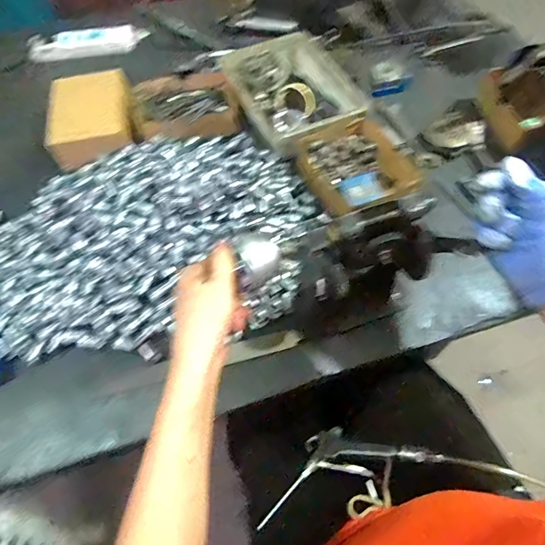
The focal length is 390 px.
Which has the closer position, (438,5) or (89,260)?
(89,260)

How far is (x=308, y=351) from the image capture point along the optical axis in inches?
19.15

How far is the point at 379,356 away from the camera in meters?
0.501

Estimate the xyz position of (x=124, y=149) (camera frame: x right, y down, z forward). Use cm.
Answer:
(-24.3, -20.2, 64.0)

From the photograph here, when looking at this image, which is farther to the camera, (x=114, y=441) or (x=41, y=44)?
(x=41, y=44)

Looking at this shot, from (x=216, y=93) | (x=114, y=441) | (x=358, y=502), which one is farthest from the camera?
(x=216, y=93)

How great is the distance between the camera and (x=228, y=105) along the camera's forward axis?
696mm

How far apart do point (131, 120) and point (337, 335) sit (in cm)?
48.8

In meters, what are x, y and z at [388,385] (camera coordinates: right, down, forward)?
(0.184, 0.180, 0.618)

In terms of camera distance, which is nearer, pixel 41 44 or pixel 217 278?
pixel 217 278

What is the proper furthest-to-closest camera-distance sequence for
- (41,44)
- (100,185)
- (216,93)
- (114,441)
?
(41,44), (216,93), (100,185), (114,441)

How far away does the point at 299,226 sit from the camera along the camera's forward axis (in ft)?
1.872

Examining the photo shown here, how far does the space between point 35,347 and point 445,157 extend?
0.664 meters

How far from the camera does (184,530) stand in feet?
0.907

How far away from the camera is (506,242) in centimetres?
37.0

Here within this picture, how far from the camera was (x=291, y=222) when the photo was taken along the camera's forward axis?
1.880ft

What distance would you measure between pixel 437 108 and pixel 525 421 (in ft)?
2.737

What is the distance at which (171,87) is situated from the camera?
0.717 m

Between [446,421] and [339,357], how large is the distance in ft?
0.759

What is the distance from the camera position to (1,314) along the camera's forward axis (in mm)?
499

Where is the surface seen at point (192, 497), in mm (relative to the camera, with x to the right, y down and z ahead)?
(-60, 168, 290)

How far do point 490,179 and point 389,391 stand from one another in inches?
14.56

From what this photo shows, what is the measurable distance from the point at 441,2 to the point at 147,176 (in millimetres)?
884
